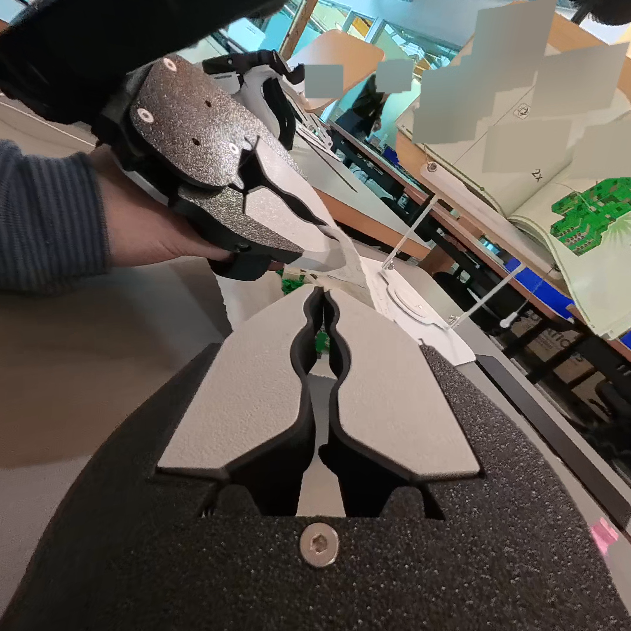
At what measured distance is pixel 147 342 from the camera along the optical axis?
0.629 ft

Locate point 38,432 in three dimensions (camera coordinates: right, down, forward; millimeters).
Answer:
(-108, 45, 132)

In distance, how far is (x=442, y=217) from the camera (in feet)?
6.367

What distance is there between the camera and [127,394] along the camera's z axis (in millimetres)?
163

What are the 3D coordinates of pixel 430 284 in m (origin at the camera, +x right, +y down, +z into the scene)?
(0.251, -0.069, 0.709)

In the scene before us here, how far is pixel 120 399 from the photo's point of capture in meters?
0.159

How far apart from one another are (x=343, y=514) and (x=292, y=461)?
136 mm

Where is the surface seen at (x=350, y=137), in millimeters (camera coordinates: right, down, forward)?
(310, -1544, 2846)

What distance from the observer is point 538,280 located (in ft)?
5.248

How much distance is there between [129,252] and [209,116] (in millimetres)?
77

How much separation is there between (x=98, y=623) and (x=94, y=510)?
0.019 m

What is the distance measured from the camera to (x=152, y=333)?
0.651 ft

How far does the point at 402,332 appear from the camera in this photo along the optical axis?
10.0 centimetres

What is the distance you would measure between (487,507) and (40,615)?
69mm

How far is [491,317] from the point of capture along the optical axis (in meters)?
2.198

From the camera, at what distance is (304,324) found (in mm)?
103

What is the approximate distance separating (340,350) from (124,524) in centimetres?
6.1
